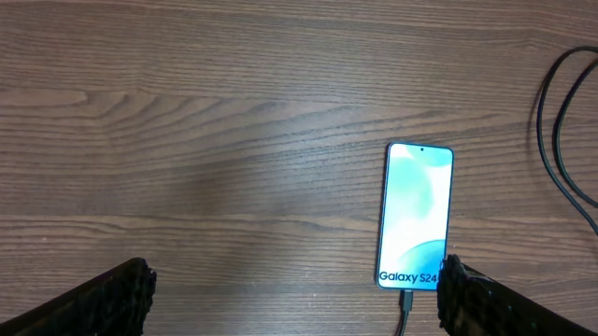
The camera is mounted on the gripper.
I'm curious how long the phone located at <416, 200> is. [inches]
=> roughly 6.2 inches
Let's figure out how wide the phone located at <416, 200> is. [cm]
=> roughly 7.6 centimetres
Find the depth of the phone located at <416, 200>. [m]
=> roughly 0.330 metres
